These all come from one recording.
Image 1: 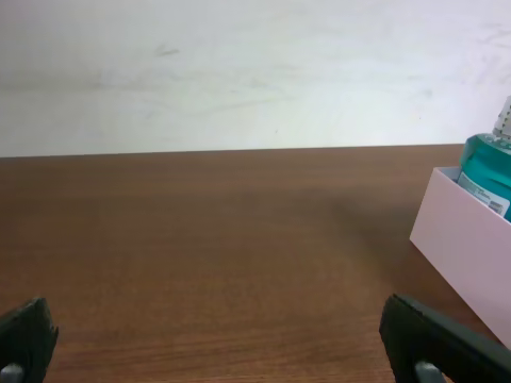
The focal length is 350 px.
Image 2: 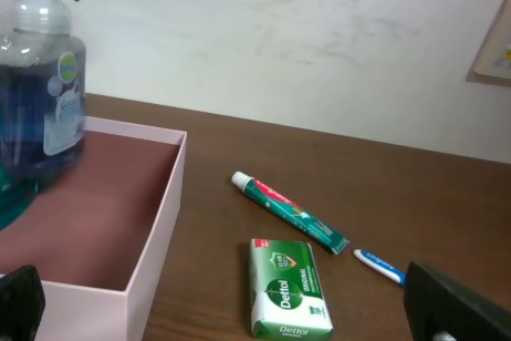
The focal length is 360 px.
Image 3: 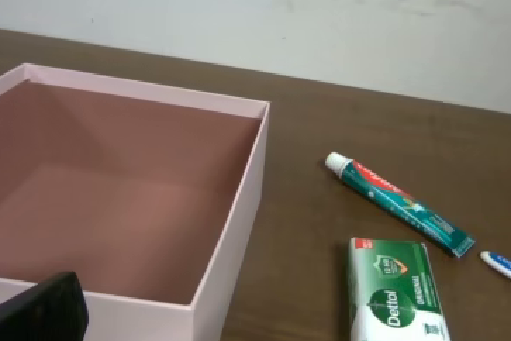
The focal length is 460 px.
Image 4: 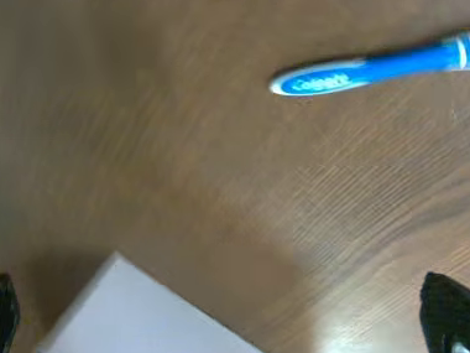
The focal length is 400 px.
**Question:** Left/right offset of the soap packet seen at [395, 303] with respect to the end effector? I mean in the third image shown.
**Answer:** 0.054 m to the right

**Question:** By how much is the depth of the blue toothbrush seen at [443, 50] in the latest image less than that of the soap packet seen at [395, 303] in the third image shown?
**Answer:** 0.101 m

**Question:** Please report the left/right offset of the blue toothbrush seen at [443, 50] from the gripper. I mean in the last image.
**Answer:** 0.102 m to the right

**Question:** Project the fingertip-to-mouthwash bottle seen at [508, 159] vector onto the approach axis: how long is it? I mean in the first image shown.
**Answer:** 0.195 m

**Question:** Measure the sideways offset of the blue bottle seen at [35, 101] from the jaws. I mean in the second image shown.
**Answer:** 0.129 m to the left

